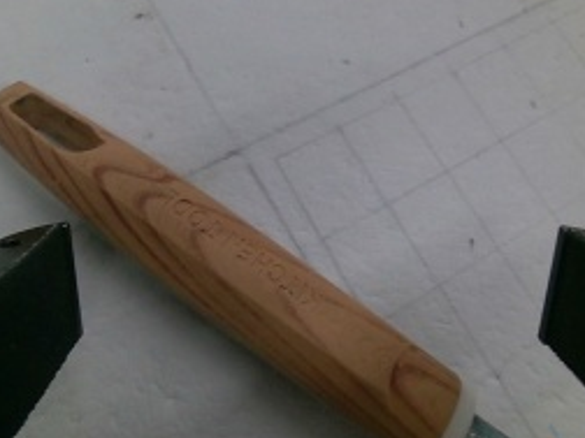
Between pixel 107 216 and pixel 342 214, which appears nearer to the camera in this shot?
pixel 107 216

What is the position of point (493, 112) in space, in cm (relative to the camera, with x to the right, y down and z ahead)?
(5.5, -3.0, 14.3)

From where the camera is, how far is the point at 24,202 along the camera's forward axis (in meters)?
0.114

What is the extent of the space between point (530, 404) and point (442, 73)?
0.291 ft

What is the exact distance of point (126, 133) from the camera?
123 mm

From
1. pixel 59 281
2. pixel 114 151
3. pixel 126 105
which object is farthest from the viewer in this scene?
pixel 126 105

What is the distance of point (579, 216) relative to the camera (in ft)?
0.453

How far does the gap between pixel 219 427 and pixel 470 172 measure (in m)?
0.090

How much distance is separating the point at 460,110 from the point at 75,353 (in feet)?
0.381

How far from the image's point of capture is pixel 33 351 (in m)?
0.075

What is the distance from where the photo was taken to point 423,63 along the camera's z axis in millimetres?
144

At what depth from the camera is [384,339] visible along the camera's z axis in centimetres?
9.9

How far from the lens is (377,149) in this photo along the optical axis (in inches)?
5.26

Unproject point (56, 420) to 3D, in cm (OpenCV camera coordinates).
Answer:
(-5.0, 4.3, 10.3)

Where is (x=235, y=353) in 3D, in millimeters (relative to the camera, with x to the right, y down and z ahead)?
(-13, 31, 114)

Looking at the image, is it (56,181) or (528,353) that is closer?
(56,181)

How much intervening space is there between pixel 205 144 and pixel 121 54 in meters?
0.033

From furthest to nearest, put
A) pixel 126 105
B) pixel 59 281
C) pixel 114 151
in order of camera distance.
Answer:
pixel 126 105, pixel 114 151, pixel 59 281

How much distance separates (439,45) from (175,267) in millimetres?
100

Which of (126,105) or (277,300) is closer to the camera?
(277,300)

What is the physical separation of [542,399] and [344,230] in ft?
0.199

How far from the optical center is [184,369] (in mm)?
111

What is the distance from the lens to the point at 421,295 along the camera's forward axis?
0.124 m
